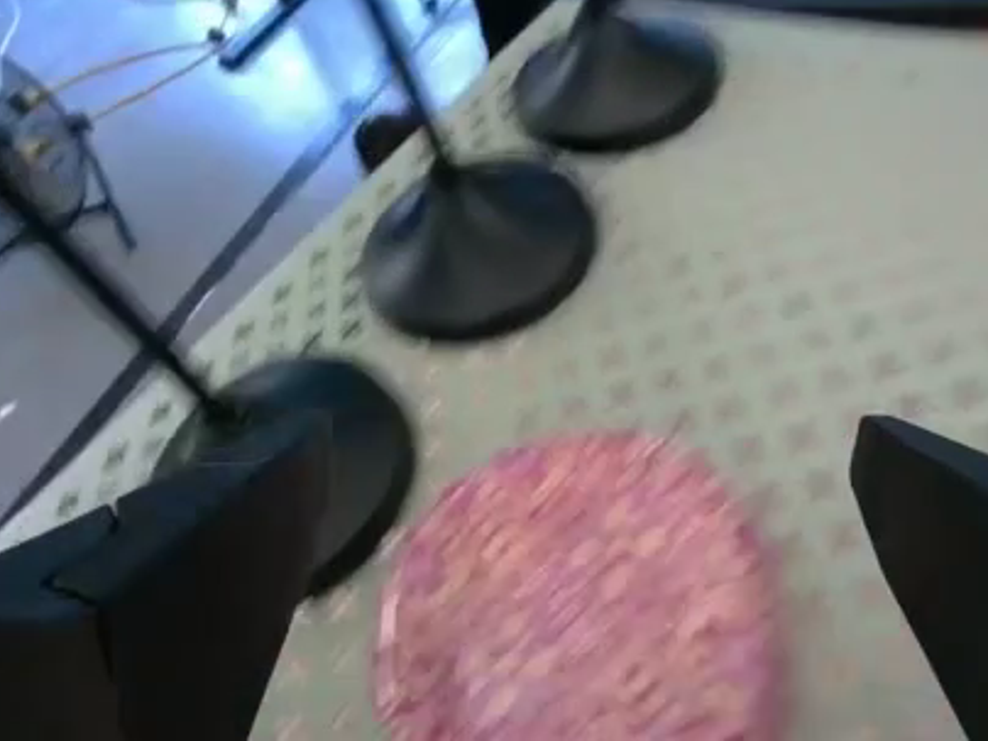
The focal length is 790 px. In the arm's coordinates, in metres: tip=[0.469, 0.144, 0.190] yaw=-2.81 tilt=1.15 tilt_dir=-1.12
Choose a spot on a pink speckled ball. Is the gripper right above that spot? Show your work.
Pink speckled ball: at (580, 571)
Spot straight below the gripper: (610, 508)
Gap right in the image ≈ -0.005 m
Gap up in the image ≈ -0.009 m
Image right, in the arm's axes = (cos(yaw), sin(yaw)) = (cos(-2.81), sin(-2.81)) = (-0.946, -0.326)
Image up, in the arm's axes = (-sin(yaw), cos(yaw)) = (0.326, -0.946)
Move = gap right * image right + gap up * image up = -0.005 * (-0.946, -0.326) + (-0.009) * (0.326, -0.946) = (0.002, 0.010) m
Target = tip + move = (0.469, 0.144) + (0.002, 0.010) = (0.471, 0.154) m
Distance to move = sqrt(0.002^2 + 0.010^2) = 0.010 m
Lined up (within 0.02 m)? 0.010 < 0.02, so yes
